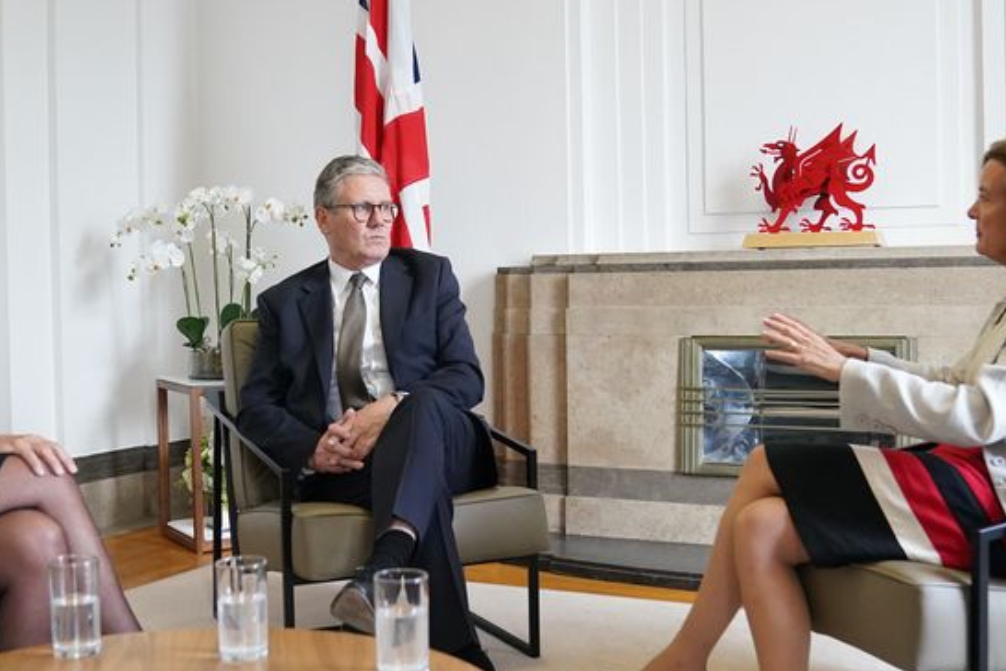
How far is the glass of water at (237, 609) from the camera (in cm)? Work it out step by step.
Edge pixels: (238, 555), (241, 663)
True size ≈ 15.5 cm
Apparent size = sqrt((241 - 238)^2 + (663 - 555)^2) = 108 px
Focal length ≈ 1200 px
Depth = focal length * true size / apparent size = 1200 * 15.5 / 108 = 172.2 cm
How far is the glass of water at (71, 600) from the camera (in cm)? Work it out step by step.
Edge pixels: (71, 554), (77, 659)
True size ≈ 15.6 cm
Apparent size = sqrt((77 - 71)^2 + (659 - 554)^2) = 105 px
Depth = focal length * true size / apparent size = 1200 * 15.6 / 105 = 178.3 cm
